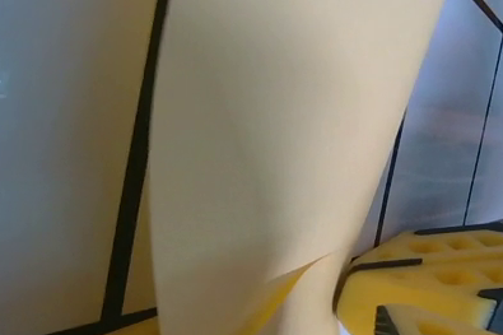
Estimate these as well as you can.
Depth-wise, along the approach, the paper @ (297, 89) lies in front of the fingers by 0.9in.
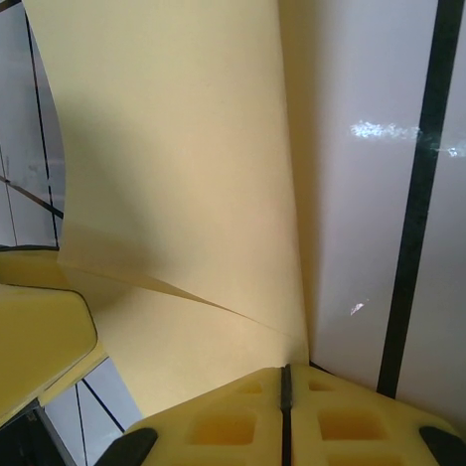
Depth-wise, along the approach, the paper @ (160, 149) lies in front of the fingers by 1.5in.
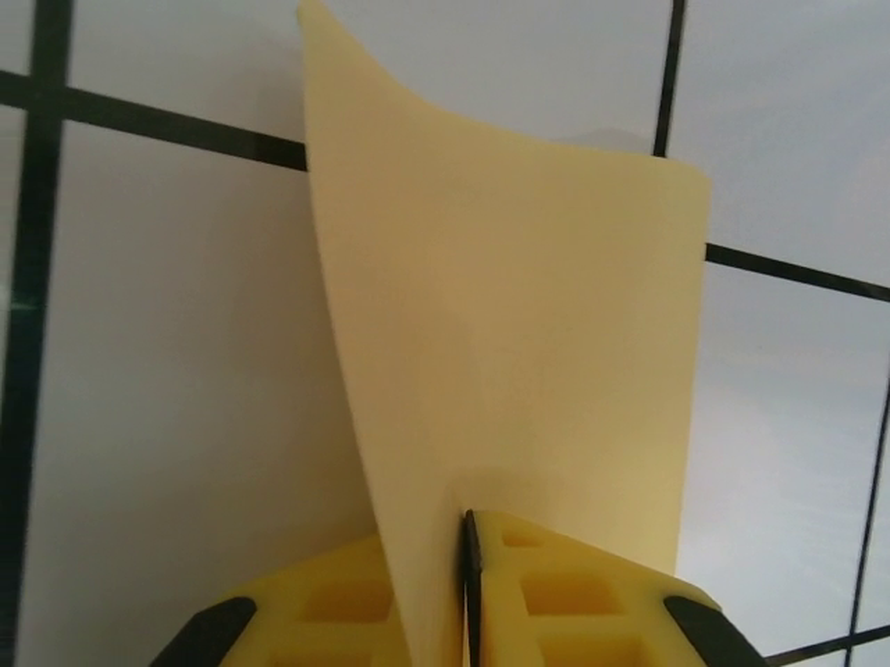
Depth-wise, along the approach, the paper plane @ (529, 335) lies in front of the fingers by 0.9in.
